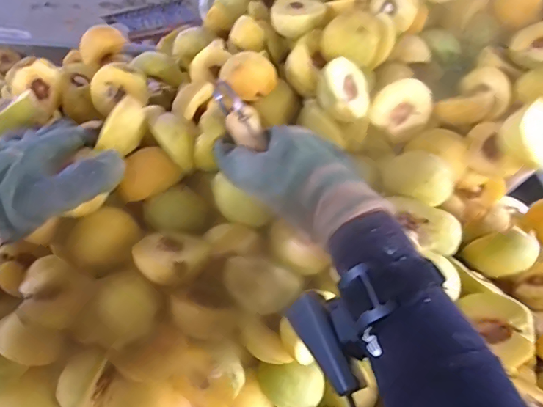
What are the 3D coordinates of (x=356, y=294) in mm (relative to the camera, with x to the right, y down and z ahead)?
(51, 56, 262)

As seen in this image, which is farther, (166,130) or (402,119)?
(402,119)

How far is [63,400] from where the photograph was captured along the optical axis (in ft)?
1.02

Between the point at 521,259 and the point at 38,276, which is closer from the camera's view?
the point at 38,276

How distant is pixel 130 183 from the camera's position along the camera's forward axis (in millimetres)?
364

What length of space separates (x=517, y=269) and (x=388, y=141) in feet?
0.57

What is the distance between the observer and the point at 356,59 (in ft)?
1.57

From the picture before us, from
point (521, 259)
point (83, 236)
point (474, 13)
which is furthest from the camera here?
point (474, 13)

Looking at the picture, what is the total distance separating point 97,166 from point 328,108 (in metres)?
0.23

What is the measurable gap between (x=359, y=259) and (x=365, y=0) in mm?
389

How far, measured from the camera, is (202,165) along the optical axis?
1.207 ft

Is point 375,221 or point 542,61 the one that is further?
point 542,61

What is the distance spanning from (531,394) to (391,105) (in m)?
0.30

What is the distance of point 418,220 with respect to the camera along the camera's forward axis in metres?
0.40

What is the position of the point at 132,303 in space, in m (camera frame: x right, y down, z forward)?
(-0.101, 0.073, 0.298)

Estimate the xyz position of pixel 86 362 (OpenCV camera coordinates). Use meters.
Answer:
(-0.146, 0.126, 0.319)

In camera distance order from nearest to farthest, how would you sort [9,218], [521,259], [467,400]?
[467,400] < [9,218] < [521,259]

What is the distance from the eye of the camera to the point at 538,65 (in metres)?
0.48

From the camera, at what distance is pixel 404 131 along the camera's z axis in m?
0.47

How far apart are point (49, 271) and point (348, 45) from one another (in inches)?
14.57

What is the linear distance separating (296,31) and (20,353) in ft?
1.42

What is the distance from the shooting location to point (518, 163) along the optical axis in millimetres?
447

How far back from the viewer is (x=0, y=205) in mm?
289
